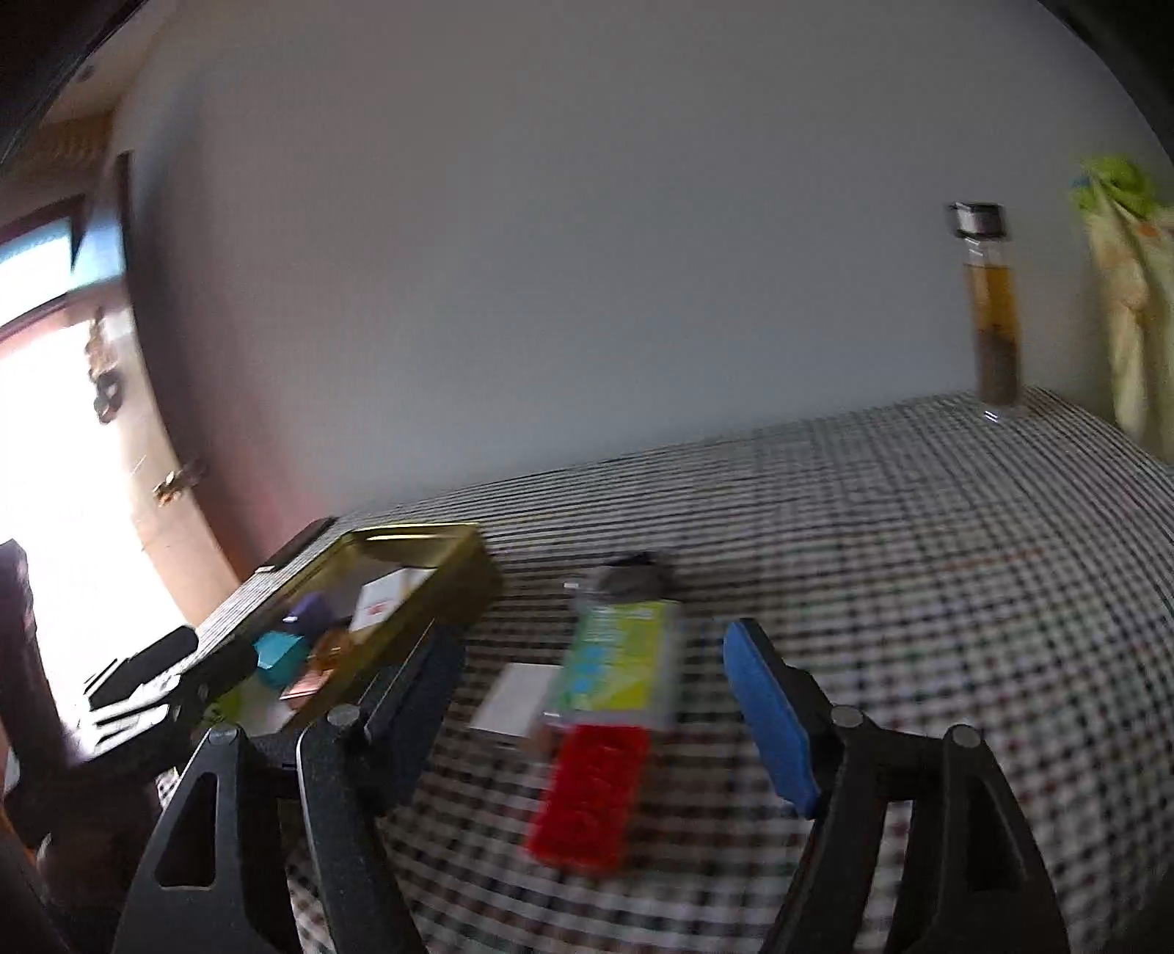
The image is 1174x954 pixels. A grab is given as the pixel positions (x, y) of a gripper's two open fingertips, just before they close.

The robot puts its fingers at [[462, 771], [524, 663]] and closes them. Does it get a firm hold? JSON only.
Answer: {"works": false, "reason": "off_balance"}

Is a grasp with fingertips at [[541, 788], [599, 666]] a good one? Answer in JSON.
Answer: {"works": false, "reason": "finger_hits_object"}

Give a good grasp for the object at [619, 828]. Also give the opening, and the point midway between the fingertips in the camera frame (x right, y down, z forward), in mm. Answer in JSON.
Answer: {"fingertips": [[559, 655], [718, 658]], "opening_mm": 87, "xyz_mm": [21, 78, 219]}

